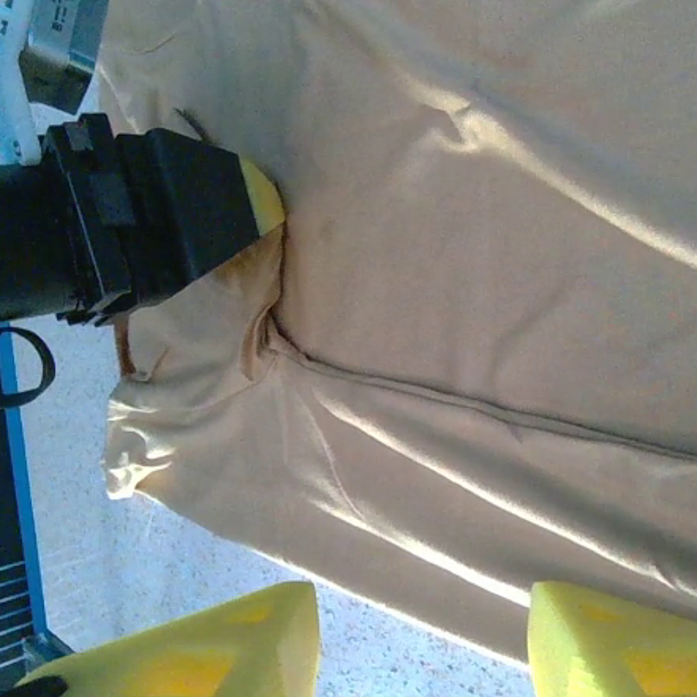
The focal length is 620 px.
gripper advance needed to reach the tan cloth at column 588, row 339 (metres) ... 0.121
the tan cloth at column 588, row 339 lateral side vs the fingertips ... right
